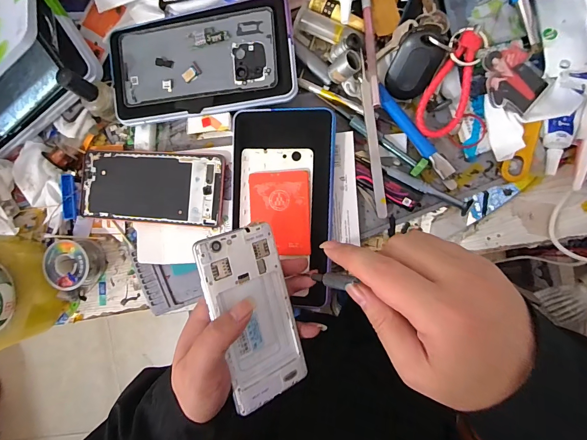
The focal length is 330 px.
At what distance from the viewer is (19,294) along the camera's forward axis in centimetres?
33.0

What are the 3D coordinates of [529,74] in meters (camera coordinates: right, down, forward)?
(0.200, -0.125, 0.301)

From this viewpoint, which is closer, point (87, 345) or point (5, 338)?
point (5, 338)

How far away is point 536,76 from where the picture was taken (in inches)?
11.94

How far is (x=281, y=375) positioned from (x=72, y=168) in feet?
1.051

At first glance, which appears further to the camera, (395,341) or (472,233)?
(472,233)

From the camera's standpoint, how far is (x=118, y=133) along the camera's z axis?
0.362 metres

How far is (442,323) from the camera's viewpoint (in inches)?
7.05

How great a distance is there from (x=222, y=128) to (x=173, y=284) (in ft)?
0.576

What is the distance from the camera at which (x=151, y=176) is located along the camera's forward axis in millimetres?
344

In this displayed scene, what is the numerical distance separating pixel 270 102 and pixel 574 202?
0.293m

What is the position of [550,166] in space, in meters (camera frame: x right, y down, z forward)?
(0.226, -0.047, 0.313)

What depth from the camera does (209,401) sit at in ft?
0.765

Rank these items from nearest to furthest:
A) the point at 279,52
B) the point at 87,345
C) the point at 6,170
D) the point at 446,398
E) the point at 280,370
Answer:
the point at 446,398 → the point at 280,370 → the point at 279,52 → the point at 6,170 → the point at 87,345

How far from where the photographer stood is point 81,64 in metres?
0.317

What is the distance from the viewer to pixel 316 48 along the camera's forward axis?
0.343m

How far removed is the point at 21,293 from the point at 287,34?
376 mm

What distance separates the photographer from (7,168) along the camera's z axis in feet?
1.141

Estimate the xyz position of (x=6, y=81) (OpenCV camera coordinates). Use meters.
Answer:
(-0.291, -0.140, 0.318)

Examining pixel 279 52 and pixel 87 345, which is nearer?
pixel 279 52

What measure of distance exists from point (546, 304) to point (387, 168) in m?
0.224

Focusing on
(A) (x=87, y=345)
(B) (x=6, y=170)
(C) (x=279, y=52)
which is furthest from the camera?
(A) (x=87, y=345)

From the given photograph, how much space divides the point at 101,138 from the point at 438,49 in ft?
1.143
